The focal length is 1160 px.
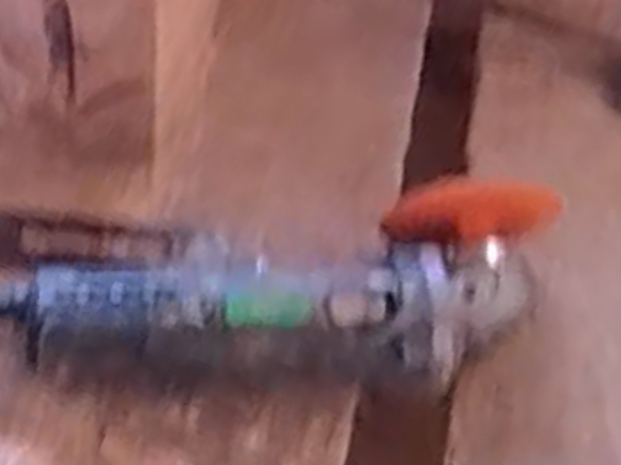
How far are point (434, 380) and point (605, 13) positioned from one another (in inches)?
13.20

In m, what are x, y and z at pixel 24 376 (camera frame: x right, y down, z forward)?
(-0.150, 0.076, 0.596)

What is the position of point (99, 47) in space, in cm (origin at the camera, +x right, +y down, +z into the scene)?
(-12.1, -10.5, 65.5)

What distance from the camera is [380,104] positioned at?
0.82 m

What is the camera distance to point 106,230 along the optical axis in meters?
0.68

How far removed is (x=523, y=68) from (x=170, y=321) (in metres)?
0.35

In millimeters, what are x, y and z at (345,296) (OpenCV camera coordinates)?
(16, 33, 594)

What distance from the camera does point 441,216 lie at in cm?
65.0

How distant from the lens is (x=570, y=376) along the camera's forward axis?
67.5cm

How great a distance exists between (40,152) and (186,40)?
15.7 centimetres

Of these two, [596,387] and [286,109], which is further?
[286,109]

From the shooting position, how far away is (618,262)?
2.363ft

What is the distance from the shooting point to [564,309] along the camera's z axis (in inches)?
27.80

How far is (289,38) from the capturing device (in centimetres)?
81.6

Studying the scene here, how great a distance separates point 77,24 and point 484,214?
9.77 inches

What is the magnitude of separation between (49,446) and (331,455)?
0.14 metres

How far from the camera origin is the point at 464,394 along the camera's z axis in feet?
2.06

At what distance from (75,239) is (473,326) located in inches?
9.08

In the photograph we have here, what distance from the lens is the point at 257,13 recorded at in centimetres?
81.5
